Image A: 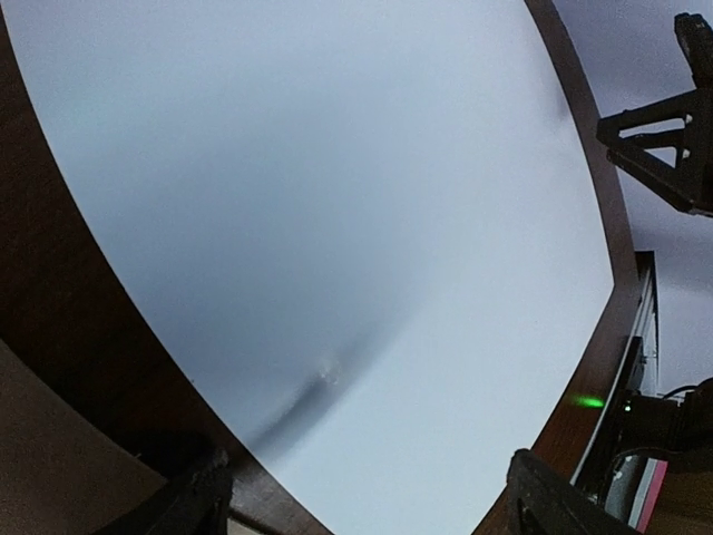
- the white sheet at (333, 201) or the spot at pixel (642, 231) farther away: The spot at pixel (642, 231).
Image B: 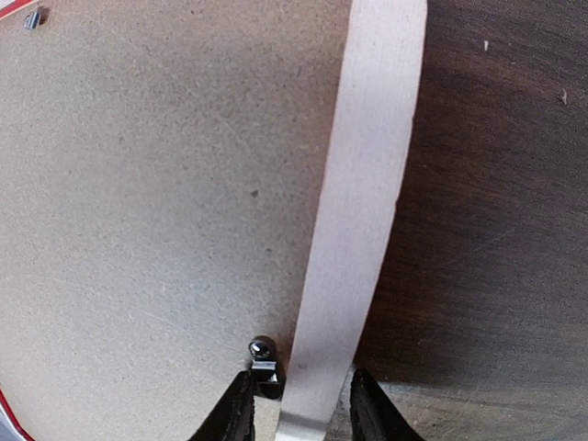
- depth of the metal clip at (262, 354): 3.9 inches.
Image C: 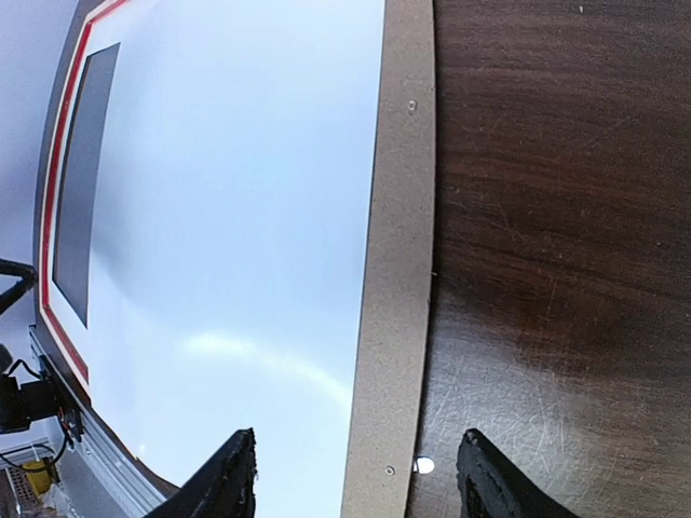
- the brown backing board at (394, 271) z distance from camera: 6.1 inches.
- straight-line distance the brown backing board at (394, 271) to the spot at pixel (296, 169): 2.8 inches.
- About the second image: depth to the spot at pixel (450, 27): 2.6 inches.
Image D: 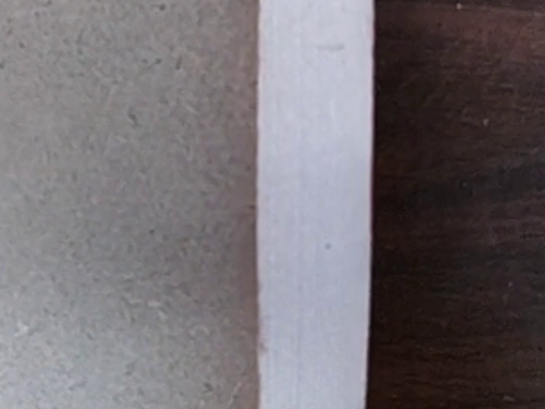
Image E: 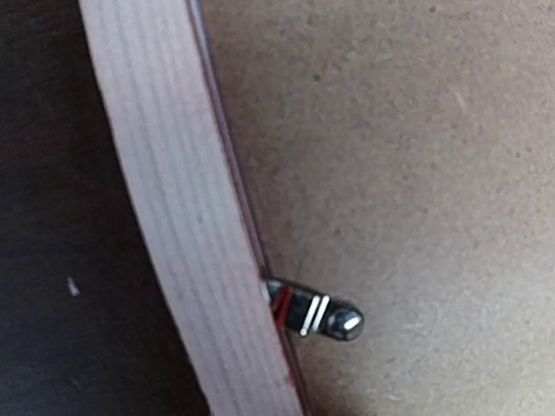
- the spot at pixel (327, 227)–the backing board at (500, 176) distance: 1.4 inches.
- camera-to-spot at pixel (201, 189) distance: 2.7 inches.
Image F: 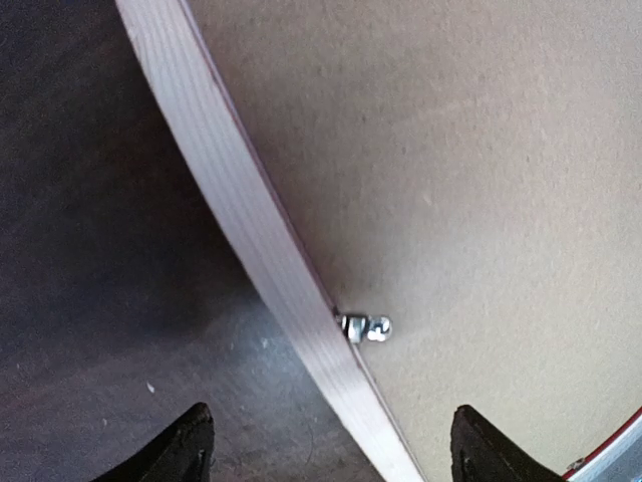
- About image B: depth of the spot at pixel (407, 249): 3.3 inches.
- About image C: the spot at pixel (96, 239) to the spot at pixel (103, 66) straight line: 8.3 inches.
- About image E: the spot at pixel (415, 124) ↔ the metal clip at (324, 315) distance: 1.6 inches.
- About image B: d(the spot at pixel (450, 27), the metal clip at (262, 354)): 4.6 inches.
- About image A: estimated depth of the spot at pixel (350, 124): 4.8 inches.
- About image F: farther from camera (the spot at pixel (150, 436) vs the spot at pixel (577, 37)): The spot at pixel (150, 436).
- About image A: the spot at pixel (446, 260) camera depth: 5.9 inches.
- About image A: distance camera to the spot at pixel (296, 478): 4.3 inches.
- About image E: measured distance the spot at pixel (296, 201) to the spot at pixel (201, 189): 0.8 inches.
